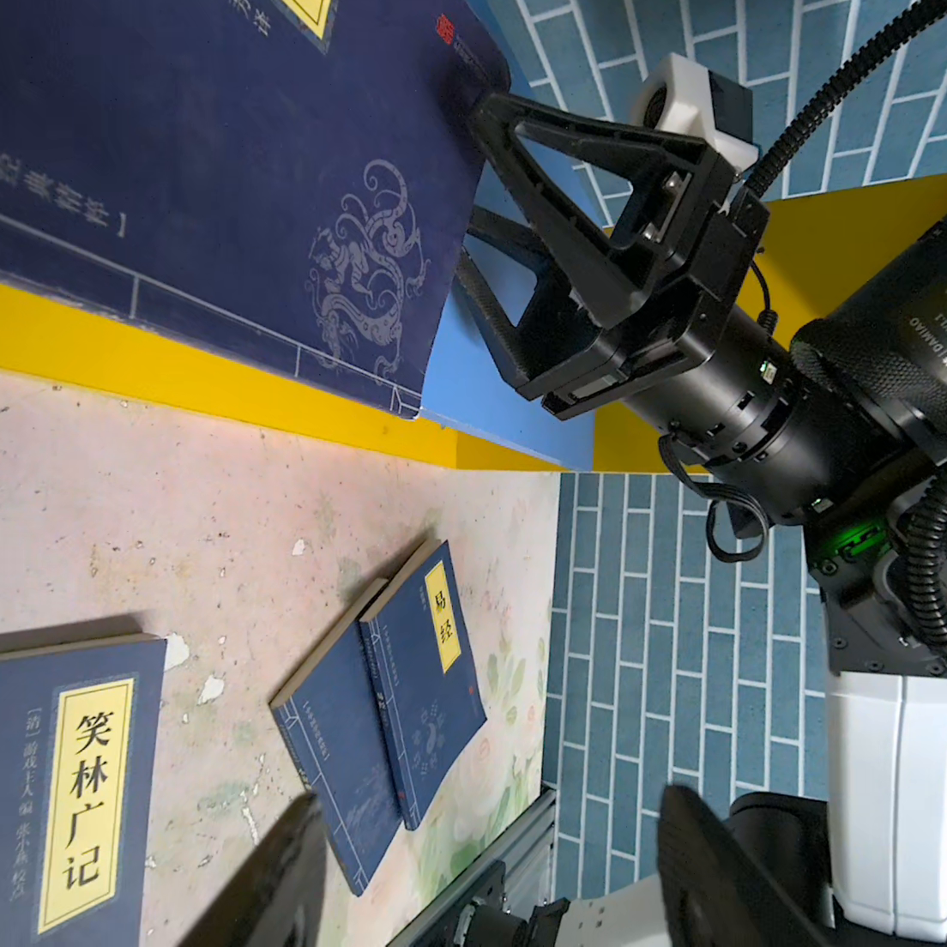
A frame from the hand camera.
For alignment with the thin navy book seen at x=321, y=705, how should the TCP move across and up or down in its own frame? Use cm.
Aligning the claw with the thin navy book seen at x=321, y=705 in the gripper's frame takes 11.0 cm left and 21.2 cm down.
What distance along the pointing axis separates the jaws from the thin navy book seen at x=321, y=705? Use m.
0.224 m more.
